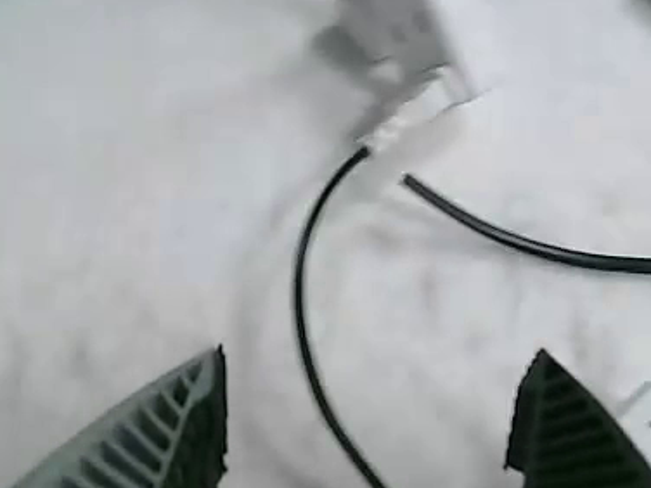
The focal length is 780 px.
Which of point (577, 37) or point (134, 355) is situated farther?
point (577, 37)

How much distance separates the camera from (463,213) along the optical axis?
0.250 m

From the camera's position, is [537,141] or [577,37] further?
[577,37]

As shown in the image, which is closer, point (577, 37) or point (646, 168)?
point (646, 168)

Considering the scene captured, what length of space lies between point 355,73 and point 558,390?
20.1 centimetres

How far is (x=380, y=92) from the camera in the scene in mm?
293

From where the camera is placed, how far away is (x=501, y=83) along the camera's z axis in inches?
11.44

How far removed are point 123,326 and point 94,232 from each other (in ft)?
0.130

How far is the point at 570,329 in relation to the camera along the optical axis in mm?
238

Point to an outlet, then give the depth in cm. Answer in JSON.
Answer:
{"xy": [419, 12], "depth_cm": 25.7}

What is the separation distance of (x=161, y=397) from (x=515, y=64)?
0.226m

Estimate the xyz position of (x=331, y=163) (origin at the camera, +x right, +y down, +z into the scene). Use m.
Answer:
(0.002, -0.028, 0.276)

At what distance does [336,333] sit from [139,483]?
0.148m

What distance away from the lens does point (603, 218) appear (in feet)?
0.846

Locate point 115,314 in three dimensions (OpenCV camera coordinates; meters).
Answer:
(-0.068, 0.023, 0.249)

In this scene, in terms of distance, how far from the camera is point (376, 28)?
284 millimetres

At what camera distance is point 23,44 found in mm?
320

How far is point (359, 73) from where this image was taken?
29.8cm
